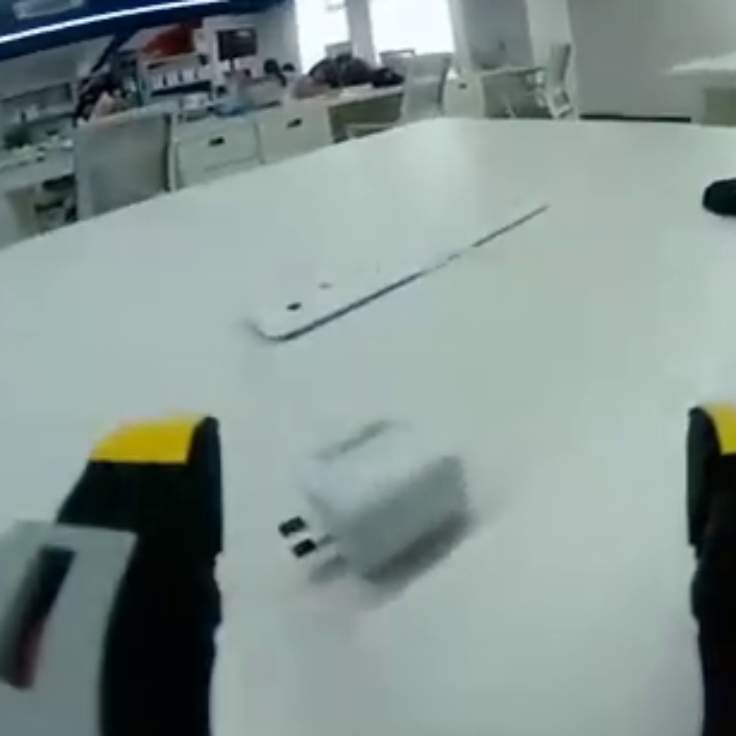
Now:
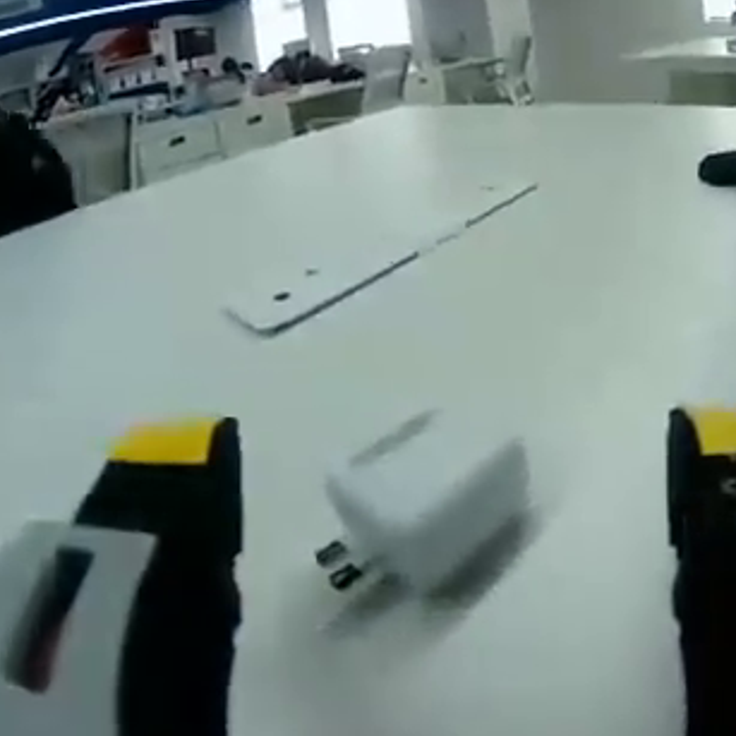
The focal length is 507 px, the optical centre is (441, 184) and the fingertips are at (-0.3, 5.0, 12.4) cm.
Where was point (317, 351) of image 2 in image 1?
[325, 359]
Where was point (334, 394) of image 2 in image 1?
[328, 399]
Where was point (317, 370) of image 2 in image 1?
[317, 377]
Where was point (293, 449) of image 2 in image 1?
[285, 445]
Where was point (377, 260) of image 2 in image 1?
[387, 274]
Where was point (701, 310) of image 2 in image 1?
[699, 339]
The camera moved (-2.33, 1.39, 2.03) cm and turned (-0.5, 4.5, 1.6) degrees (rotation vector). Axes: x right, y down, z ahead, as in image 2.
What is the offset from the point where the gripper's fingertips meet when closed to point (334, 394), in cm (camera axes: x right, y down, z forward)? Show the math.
In image 1: (328, 399)
Lens distortion: large, but it has little effect on this depth
Without the rotation = (328, 399) rotated by (0.5, -4.5, -1.6) degrees = (292, 402)
Disparity in x = 292 - 334 = -42 px
Pixels from centre = 292 - 441 = -149 px
Depth = (focal length * move right - pixels from centre * move ahead) / disparity = (507 * (-2.33) - (-149) * 2.03) / (-42) = (-1181.31 - (-302.47)) / (-42) = -878.84 / (-42) = 20.9 cm
Right of the camera: about -4.8 cm
Down from the camera: about 9.4 cm
Offset = (right, down, depth) - fingertips = (-4.8, 9.4, 20.9) - (-0.3, 5.0, 12.4) = (-4.5, 4.4, 8.5) cm
Between the fingers? no
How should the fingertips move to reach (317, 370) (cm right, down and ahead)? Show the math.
In image 1: (317, 377)
Lens distortion: large, but it has little effect on this depth
Without the rotation = (317, 377) rotated by (0.5, -4.5, -1.6) degrees = (280, 380)
Disparity in x = 280 - 317 = -37 px
Pixels from centre = 280 - 441 = -161 px
Depth = (focal length * move right - pixels from centre * move ahead) / disparity = (507 * (-2.33) - (-161) * 2.03) / (-37) = (-1181.31 - (-326.83)) / (-37) = -854.48 / (-37) = 23.1 cm
Right of the camera: about -6.0 cm
Down from the camera: about 9.1 cm
Offset = (right, down, depth) - fingertips = (-6.0, 9.1, 23.1) - (-0.3, 5.0, 12.4) = (-5.7, 4.1, 10.7) cm
Between the fingers? no
